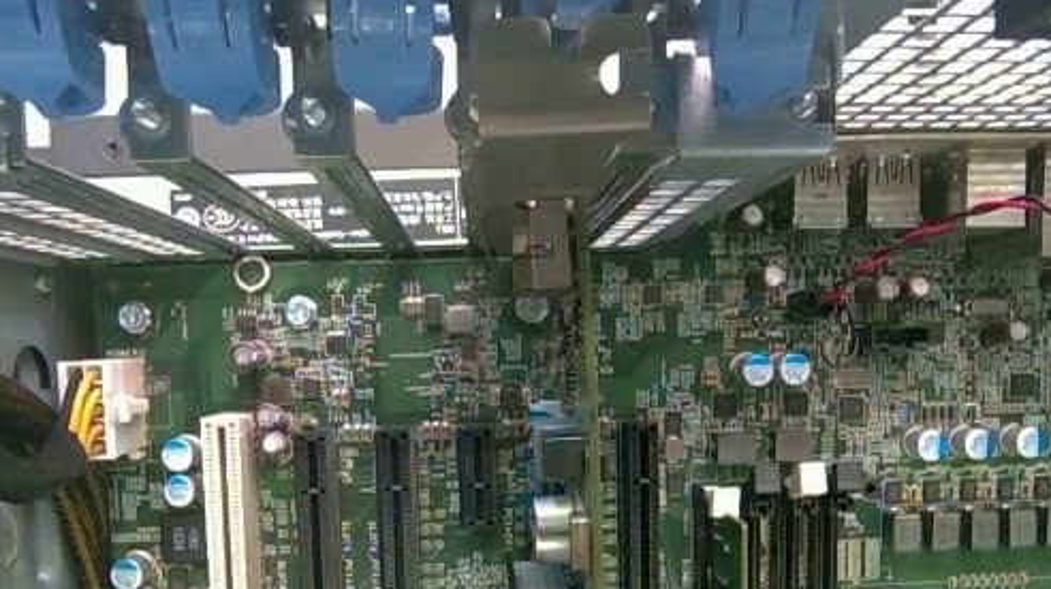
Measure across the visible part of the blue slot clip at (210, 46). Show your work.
Real size ≈ 1.2 cm
Edges: (155, 59), (269, 33)
Size in the image = sqrt((269 - 155)^2 + (59 - 33)^2) = 117 px
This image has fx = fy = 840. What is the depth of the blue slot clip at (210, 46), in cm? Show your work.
Distance = focal length * real size / size in the image = 840 * 1.2 / 117 = 8.6 cm
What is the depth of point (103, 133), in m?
0.106
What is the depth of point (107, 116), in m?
0.103
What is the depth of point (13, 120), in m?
0.102
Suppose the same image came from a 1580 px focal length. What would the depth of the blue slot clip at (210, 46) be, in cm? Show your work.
Distance = focal length * real size / size in the image = 1580 * 1.2 / 117 = 16.2 cm
